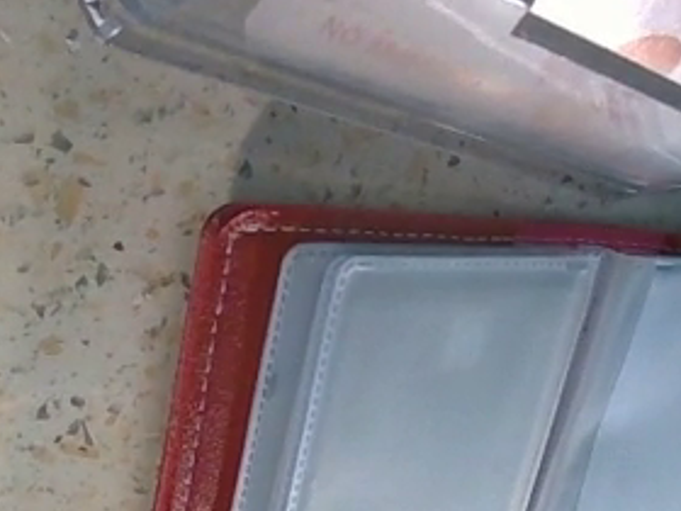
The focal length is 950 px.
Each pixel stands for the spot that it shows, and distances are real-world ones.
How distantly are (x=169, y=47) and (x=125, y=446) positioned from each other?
57 millimetres

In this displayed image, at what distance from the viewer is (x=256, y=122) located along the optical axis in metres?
0.130

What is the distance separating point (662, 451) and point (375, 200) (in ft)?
0.316

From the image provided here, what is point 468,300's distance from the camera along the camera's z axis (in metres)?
0.150

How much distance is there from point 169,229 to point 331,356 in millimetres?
30

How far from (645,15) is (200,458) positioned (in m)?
0.086

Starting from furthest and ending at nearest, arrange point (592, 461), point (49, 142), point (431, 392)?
1. point (592, 461)
2. point (431, 392)
3. point (49, 142)

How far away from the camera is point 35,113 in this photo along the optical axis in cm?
11.4

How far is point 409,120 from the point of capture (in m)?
0.144

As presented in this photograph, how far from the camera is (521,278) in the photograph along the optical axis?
156mm

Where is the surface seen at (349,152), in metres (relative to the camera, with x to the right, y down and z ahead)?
(0.001, -0.015, 0.140)

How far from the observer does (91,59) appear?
0.379 feet

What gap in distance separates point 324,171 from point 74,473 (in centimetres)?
5.6

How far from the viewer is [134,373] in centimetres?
13.3

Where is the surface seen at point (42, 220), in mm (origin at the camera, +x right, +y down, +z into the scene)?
(-37, -4, 119)

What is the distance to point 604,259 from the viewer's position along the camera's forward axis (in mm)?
168

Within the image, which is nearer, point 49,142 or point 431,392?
point 49,142

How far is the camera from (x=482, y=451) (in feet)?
0.541

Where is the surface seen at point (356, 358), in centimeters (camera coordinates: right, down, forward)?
(0.2, 1.6, 14.2)

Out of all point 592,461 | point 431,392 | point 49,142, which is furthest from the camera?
point 592,461

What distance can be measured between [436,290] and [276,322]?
27 mm

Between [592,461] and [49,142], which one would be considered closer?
[49,142]

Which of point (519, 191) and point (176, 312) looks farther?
point (519, 191)
